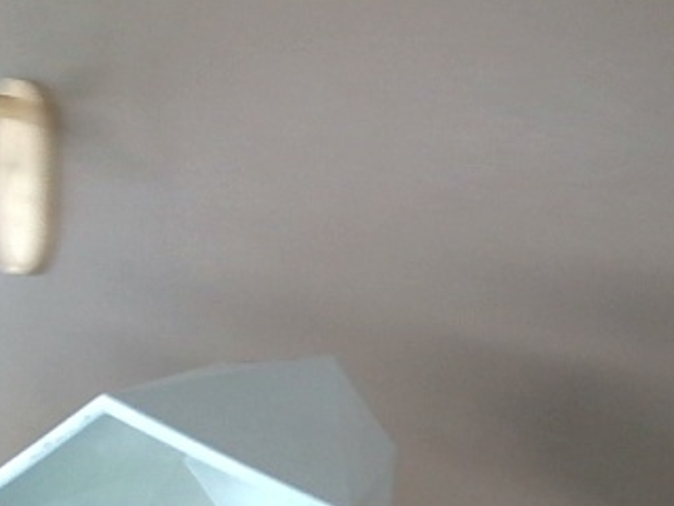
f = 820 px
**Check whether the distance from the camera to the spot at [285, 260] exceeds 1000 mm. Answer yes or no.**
No

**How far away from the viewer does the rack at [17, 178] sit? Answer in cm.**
The depth is 97.3 cm.

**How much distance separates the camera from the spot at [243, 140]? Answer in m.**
That's 0.671 m.

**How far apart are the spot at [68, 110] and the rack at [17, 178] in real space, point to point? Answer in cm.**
They're about 12.8 cm apart.

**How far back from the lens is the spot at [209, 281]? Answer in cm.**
The camera is 71.3 cm from the spot at [209, 281].

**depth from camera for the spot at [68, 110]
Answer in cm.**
Maybe 89.8 cm.

